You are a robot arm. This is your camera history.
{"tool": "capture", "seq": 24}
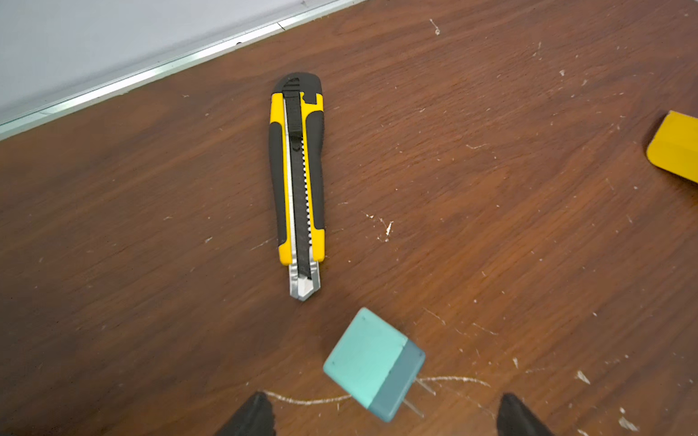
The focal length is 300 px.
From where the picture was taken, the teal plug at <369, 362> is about 6.5 inches away.
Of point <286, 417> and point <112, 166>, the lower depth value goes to point <286, 417>.
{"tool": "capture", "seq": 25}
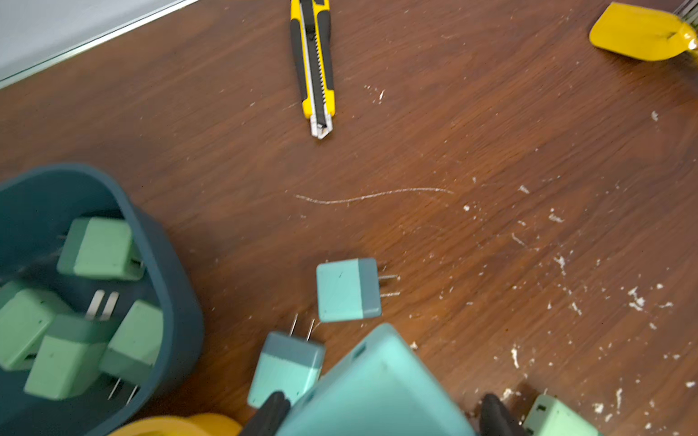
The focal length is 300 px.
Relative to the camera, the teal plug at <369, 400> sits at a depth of 2.5 inches.
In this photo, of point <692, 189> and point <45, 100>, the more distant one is point <45, 100>.
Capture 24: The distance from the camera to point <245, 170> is 9.4 inches.
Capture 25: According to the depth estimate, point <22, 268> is 10.4 inches from the camera.
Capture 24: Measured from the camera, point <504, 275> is 8.2 inches away.
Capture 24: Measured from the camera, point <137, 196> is 9.1 inches away.
